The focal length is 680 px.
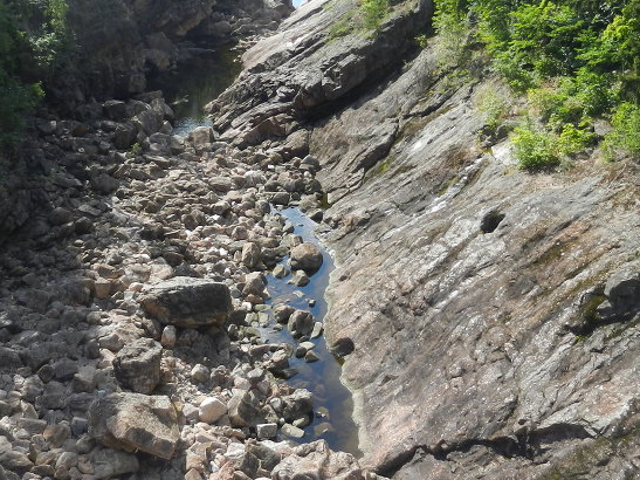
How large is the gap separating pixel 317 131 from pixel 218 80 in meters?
20.3

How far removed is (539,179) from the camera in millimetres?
19972

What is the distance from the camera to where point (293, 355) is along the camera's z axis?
2202 centimetres

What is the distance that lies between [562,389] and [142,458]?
32.7 ft

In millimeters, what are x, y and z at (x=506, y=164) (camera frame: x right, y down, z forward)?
(5983, -2483, 21910)

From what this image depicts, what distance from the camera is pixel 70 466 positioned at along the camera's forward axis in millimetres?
16710

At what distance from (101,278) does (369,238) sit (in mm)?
9844

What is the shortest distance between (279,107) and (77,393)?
23.1 meters

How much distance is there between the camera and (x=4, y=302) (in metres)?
23.3

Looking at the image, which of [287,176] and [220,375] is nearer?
[220,375]

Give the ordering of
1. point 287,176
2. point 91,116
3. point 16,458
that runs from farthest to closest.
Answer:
1. point 91,116
2. point 287,176
3. point 16,458

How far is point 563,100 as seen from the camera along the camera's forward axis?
70.3ft

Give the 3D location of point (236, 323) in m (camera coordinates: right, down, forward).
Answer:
(-2.81, 2.74, 23.11)

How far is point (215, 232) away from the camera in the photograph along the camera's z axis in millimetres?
28704

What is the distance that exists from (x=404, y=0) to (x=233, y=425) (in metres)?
27.2

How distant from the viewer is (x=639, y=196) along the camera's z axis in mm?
16380

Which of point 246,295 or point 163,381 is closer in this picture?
point 163,381

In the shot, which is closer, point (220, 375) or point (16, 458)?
point (16, 458)

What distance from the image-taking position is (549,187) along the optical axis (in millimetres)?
19299

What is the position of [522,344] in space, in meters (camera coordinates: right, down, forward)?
(4.75, 2.40, 16.49)

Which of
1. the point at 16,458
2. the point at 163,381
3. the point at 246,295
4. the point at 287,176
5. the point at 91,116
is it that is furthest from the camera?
the point at 91,116

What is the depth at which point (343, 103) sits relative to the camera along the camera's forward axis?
119 ft

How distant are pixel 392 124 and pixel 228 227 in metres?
8.93
